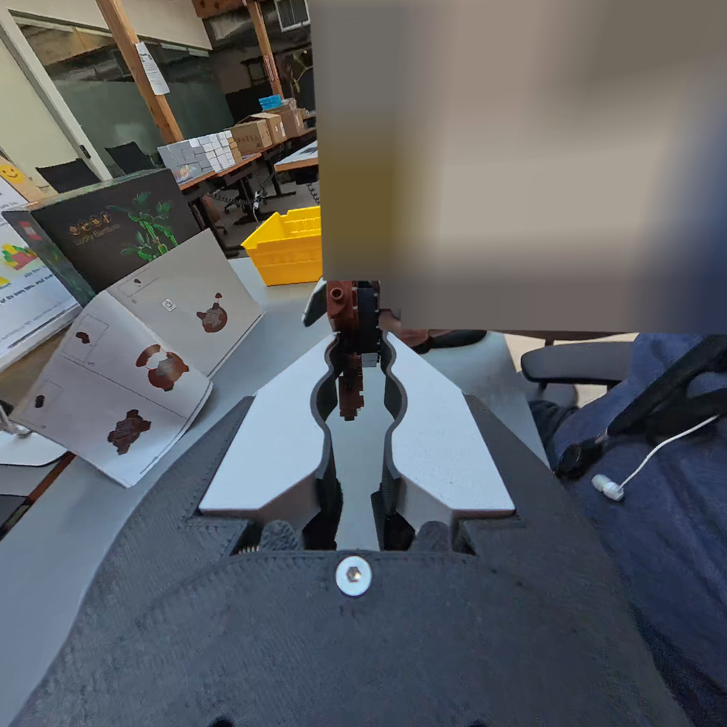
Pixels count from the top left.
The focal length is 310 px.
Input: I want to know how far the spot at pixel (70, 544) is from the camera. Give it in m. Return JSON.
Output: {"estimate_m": 0.319}
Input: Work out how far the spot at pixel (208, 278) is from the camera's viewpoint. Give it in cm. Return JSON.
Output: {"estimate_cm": 51.4}
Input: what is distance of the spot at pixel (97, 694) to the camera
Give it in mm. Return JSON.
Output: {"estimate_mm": 39}
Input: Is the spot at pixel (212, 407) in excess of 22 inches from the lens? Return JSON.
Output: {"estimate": false}
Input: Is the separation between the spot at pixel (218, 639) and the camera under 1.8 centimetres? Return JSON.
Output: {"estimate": false}
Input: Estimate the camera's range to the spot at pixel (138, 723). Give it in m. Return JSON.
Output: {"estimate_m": 0.037}
